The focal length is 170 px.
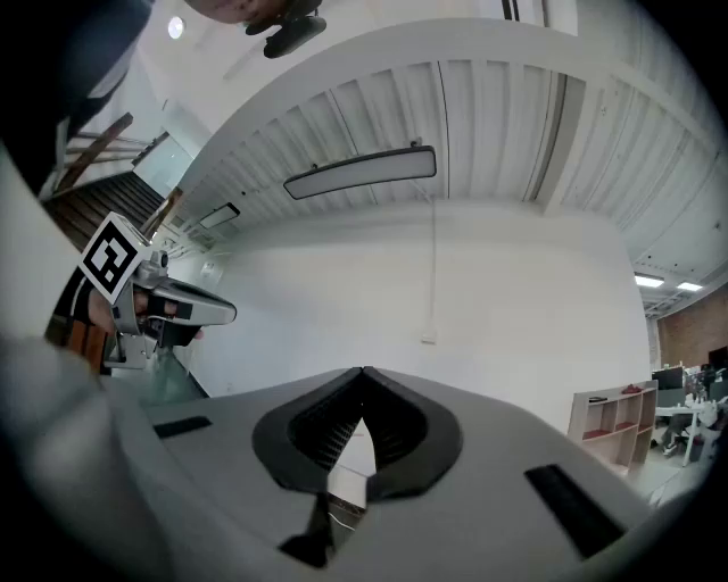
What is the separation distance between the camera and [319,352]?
1.195m

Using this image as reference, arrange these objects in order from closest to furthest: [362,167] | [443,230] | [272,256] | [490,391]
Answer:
[490,391], [362,167], [443,230], [272,256]

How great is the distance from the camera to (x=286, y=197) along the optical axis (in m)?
1.800

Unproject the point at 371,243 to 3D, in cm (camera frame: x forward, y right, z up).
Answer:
(144.9, 6.5, 37.1)

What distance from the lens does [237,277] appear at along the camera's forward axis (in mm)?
2041

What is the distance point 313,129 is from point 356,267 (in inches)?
46.69

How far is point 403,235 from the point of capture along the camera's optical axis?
1369 mm

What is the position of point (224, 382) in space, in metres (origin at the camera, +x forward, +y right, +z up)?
(1.398, -1.476, -1.014)

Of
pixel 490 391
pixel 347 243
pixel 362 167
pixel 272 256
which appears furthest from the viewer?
pixel 272 256

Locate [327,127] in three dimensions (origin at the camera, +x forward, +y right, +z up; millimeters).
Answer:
(1024, -280, 1218)

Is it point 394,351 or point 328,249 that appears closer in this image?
point 394,351

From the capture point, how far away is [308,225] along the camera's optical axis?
189.8 centimetres

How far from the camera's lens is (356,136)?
1.067 metres

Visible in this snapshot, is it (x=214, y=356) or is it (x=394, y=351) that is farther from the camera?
(x=214, y=356)

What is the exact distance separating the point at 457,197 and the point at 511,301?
102.0 centimetres

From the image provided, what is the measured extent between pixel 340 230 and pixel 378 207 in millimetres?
437

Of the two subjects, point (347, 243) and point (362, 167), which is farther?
point (347, 243)

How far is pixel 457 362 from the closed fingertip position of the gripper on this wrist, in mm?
1013

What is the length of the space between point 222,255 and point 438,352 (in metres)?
3.559

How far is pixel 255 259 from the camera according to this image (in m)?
2.036

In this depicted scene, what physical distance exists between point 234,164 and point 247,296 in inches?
59.25

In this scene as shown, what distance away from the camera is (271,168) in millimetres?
1435

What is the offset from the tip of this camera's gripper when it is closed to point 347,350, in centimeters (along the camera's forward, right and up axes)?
(102.5, -10.4, -38.0)

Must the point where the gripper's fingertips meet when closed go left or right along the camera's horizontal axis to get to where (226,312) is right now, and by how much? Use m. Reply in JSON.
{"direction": "left", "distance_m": 0.157}

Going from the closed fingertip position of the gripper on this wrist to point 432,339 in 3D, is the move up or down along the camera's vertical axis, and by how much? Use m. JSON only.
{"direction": "down", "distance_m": 0.250}

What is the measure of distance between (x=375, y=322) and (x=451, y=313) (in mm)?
489

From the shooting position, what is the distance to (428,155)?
797 millimetres
